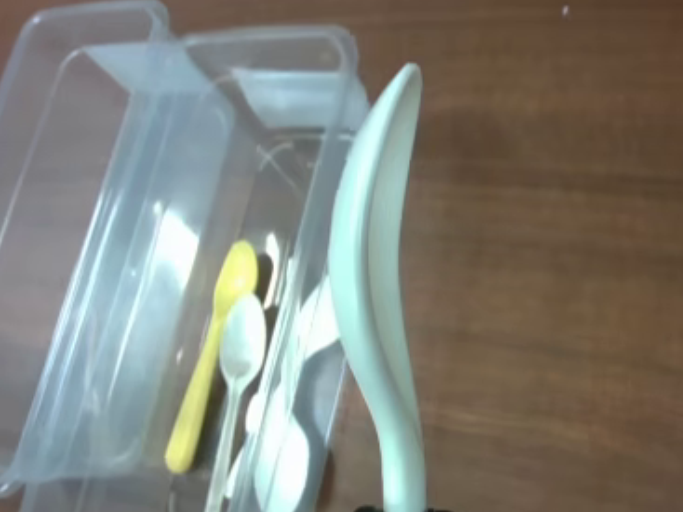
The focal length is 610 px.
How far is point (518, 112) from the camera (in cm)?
38.9
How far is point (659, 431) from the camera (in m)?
0.31
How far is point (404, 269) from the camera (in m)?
0.39
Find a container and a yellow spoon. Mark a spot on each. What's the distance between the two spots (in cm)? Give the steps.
Container: pixel (162, 148), depth ≈ 38.2 cm
Yellow spoon: pixel (237, 276), depth ≈ 41.3 cm
Gap across the image ≈ 8.9 cm
Depth gap = 41.3 − 38.2 = 3.1 cm
Straight-line distance = √(gap across the image² + depth gap²) = √(8.9² + 3.1²) = 9.4 cm
